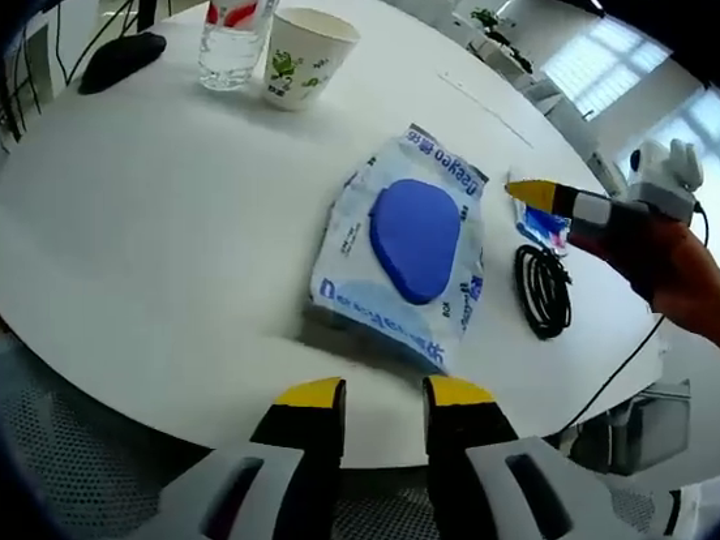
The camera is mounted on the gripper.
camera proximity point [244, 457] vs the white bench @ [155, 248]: point [244, 457]
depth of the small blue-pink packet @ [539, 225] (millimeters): 319
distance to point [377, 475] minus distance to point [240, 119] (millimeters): -54
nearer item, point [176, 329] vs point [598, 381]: point [176, 329]
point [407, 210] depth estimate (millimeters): 198
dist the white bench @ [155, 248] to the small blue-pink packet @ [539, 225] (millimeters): 414
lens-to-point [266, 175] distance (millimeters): 172
